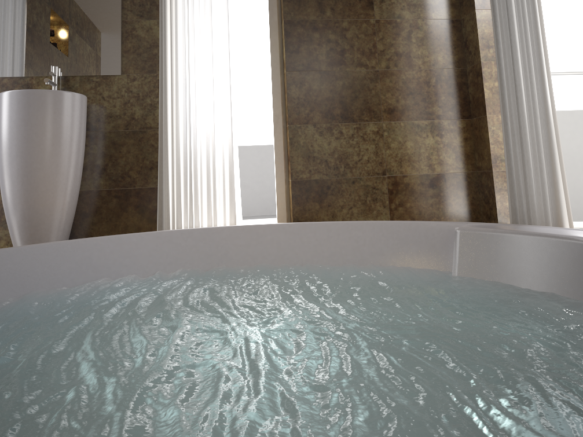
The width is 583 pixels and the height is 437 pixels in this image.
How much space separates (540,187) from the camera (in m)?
2.66

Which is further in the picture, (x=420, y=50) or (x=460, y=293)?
(x=420, y=50)

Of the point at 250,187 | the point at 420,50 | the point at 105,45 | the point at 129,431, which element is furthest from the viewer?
the point at 250,187

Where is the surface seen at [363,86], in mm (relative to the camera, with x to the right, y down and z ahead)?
(487, -869, 3253)

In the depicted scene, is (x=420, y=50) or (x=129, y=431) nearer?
(x=129, y=431)

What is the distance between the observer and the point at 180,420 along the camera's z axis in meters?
0.68

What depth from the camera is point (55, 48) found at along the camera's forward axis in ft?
9.76

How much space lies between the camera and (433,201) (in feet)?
11.1

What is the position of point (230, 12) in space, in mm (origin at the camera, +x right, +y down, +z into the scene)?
(-407, -1335, 3096)

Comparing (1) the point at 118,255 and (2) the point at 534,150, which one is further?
(2) the point at 534,150

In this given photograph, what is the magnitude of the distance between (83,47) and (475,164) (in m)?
2.67

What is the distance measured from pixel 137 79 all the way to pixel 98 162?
566 mm

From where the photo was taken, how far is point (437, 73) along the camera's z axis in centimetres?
331

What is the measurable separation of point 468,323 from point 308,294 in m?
0.43

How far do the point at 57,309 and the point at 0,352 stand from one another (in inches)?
10.9

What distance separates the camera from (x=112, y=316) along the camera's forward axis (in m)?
1.22

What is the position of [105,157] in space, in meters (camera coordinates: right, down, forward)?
(-1.15, -0.37, 3.08)

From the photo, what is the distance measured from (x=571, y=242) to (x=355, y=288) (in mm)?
530

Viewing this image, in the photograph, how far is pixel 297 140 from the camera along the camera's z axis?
3.22 metres

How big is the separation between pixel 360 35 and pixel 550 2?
1.23 m

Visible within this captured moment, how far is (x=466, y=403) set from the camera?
690 mm

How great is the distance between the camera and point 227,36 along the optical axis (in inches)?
121

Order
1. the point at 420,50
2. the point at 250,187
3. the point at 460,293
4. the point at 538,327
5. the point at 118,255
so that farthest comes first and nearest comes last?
the point at 250,187 > the point at 420,50 > the point at 118,255 > the point at 460,293 > the point at 538,327
